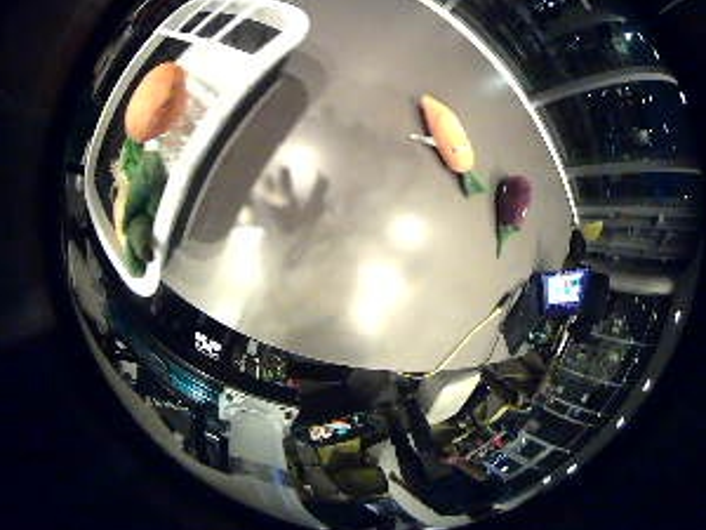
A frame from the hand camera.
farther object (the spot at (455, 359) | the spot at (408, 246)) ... spot at (455, 359)
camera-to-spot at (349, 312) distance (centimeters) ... 31.4
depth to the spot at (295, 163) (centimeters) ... 22.6
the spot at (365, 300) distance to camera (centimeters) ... 31.5
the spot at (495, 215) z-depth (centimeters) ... 34.4
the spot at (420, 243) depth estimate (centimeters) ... 30.9
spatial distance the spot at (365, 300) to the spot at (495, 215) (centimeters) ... 37.4
